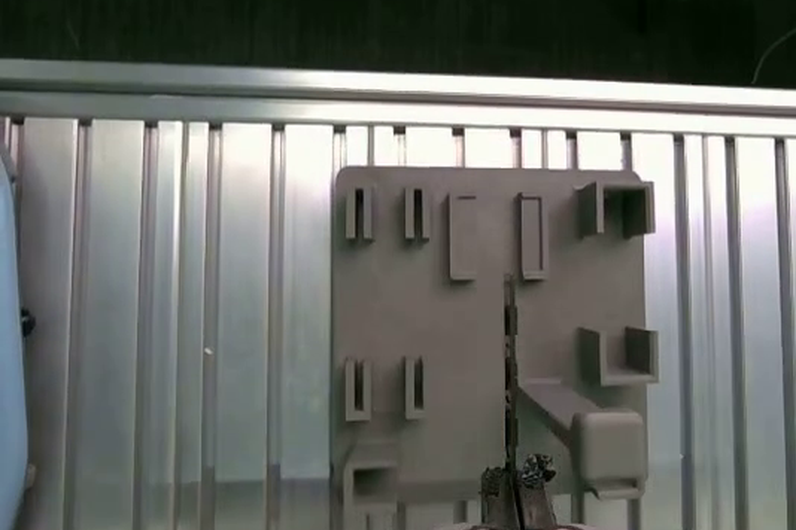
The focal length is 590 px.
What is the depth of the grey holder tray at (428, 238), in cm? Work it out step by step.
Actual span ~ 20.2 cm
Edges: (335, 342), (655, 345)
Span in the image = sqrt((655 - 335)**2 + (345 - 342)**2) = 320 px
Depth = focal length * actual span / span in the image = 590 * 20.2 / 320 = 37.2 cm
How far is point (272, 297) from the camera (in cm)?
37.9
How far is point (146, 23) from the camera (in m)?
1.161
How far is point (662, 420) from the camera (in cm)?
40.7
